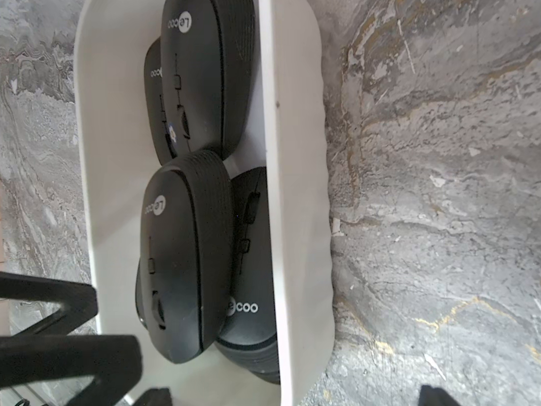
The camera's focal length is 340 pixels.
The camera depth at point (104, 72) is 9 inches.
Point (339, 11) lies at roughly 7 inches from the camera.
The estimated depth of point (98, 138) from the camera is 9 inches.
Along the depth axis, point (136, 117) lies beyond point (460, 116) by 4 inches.
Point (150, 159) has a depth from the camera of 10 inches.
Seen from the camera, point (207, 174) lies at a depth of 6 inches.
